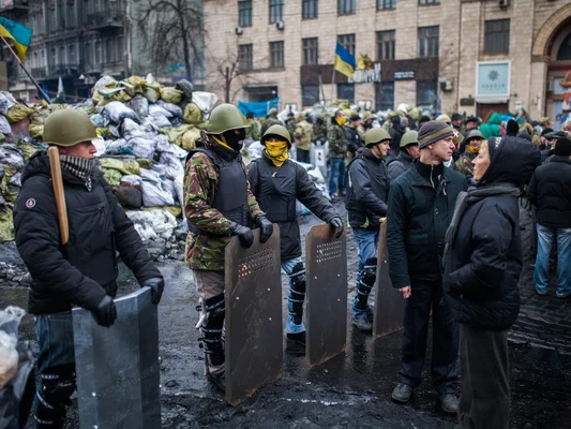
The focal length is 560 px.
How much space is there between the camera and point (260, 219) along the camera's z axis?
13.6ft

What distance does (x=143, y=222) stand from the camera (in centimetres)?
896

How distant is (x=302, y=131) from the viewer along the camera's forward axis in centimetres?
1525

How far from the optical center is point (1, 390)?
2.38m

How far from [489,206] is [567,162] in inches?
163

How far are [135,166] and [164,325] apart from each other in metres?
4.73

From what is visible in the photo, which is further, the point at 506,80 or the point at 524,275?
the point at 506,80

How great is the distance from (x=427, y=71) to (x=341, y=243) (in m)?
34.7

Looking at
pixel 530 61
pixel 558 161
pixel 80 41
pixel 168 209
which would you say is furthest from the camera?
pixel 80 41

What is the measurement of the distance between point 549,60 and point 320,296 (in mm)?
34253

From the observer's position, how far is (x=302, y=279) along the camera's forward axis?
16.3 feet

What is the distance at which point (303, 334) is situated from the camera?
17.0 ft

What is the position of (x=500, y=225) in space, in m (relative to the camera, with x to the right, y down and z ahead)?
(1.18, 0.06, 3.06)

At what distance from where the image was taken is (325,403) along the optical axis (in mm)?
4048

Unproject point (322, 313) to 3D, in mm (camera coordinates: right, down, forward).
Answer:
(308, 814, 4610)

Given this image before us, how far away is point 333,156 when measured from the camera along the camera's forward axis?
1371 centimetres

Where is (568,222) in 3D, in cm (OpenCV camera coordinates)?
(333, 9, 657)

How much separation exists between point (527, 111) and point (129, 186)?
30277mm

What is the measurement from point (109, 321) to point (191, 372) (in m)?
2.00

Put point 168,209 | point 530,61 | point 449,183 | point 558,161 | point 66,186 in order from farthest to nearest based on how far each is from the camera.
point 530,61
point 168,209
point 558,161
point 449,183
point 66,186

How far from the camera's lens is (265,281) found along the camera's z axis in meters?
4.08

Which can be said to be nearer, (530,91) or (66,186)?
(66,186)

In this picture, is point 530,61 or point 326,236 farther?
point 530,61
